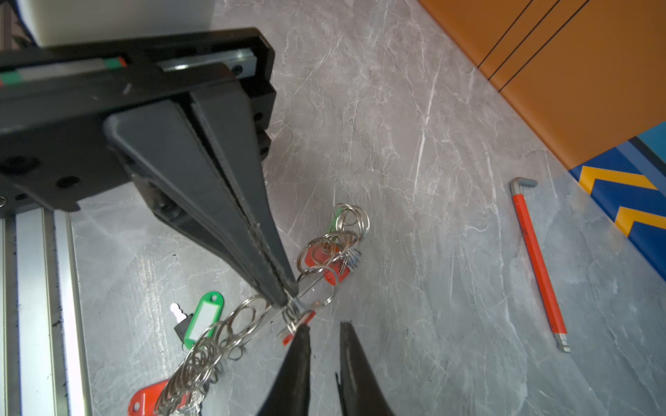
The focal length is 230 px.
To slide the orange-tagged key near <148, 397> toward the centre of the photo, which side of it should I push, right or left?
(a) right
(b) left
(b) left

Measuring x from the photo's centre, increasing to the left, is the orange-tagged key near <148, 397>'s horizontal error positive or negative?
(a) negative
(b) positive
(b) positive

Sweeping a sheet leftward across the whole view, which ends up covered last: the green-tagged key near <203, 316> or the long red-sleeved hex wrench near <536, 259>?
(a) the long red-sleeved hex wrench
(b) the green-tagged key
(b) the green-tagged key

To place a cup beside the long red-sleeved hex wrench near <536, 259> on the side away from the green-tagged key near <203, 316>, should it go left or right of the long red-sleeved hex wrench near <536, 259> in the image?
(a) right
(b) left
(a) right

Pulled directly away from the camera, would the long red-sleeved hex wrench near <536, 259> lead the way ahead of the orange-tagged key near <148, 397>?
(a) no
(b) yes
(b) yes

